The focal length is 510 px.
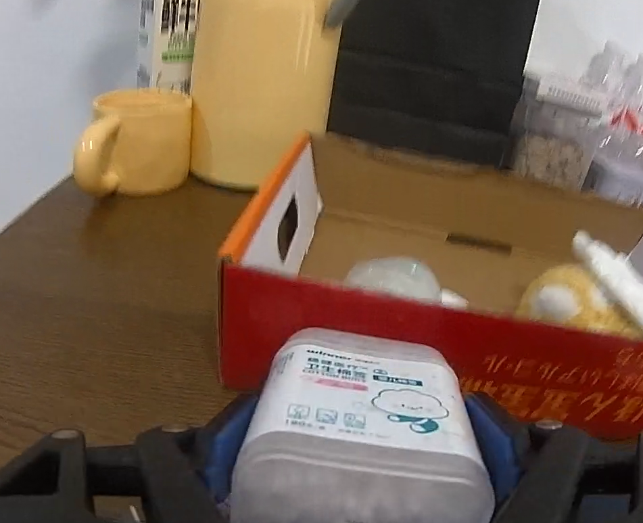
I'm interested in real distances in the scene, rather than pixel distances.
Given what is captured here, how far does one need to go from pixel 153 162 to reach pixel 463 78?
0.36 meters

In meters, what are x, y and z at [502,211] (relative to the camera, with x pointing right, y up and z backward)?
(0.154, 0.044, -0.412)

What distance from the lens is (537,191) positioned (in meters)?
0.40

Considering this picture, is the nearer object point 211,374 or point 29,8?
point 211,374

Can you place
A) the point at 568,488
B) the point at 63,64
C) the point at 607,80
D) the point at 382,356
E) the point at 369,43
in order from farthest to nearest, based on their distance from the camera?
the point at 63,64
the point at 607,80
the point at 369,43
the point at 382,356
the point at 568,488

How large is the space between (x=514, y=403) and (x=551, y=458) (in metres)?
0.15

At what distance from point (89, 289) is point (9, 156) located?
617mm

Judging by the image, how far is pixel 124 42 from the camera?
65.2cm

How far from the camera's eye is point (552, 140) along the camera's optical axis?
1.857 feet

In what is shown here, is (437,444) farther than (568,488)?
Yes

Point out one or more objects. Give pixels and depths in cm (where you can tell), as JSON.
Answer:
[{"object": "brown table", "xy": [63, 300], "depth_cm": 28.7}, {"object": "cardboard tray", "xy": [503, 362], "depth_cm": 21.0}, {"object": "handle cut-out", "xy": [293, 226]}, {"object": "cotton-swab box", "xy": [364, 436], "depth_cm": 10.4}]

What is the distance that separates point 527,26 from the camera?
510 mm

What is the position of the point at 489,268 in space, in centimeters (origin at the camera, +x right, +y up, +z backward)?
(13.6, -0.6, -39.5)

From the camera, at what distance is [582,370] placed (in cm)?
20.7

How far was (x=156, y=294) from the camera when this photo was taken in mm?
307

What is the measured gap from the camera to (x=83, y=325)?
27.0 centimetres

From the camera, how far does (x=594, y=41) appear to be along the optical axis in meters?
0.61

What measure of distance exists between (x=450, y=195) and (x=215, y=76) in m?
0.23
